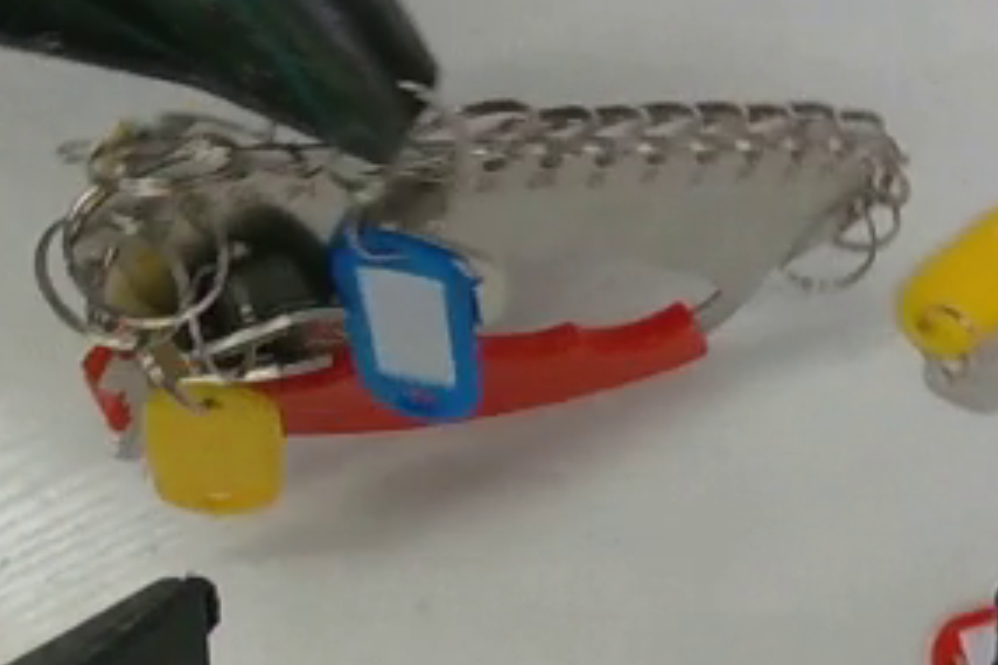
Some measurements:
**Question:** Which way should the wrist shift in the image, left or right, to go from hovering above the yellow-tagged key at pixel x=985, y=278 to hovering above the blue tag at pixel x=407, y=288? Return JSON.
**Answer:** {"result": "left"}

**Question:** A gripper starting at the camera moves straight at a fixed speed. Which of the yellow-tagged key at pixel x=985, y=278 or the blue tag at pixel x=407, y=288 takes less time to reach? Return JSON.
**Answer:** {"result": "the blue tag"}

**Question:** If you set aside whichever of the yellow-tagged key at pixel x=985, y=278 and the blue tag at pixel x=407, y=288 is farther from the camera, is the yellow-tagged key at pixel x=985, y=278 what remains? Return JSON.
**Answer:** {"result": "no"}

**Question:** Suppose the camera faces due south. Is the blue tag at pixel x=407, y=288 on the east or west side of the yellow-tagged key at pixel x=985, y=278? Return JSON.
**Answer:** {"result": "east"}

